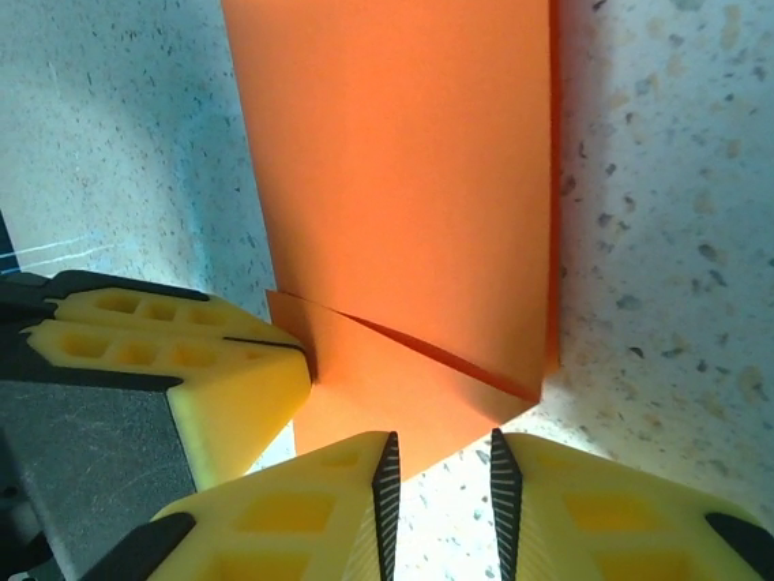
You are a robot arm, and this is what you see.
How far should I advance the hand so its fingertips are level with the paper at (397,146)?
3.6 cm.
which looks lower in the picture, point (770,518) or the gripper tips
Point (770,518).
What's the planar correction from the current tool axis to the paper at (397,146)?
1.0 cm left, 4.5 cm up.
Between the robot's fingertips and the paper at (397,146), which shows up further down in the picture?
The robot's fingertips.
